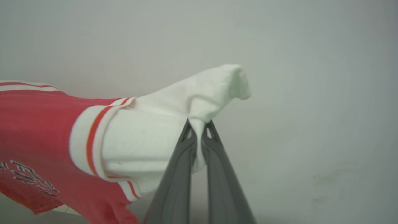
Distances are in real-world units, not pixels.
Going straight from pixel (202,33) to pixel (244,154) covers 0.287 metres.
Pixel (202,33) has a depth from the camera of 0.264 metres.
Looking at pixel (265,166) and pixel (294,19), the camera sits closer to pixel (294,19).
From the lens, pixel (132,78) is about 0.298 metres away.
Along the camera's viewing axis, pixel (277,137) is 0.352 metres out.
